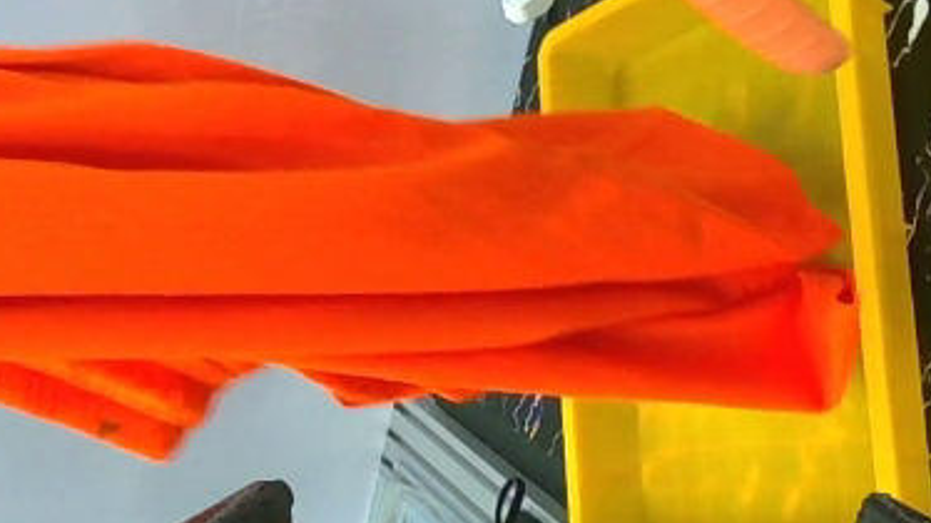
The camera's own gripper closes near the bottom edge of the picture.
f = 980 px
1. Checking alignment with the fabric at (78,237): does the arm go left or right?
Left
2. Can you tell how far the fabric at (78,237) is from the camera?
27.0 cm
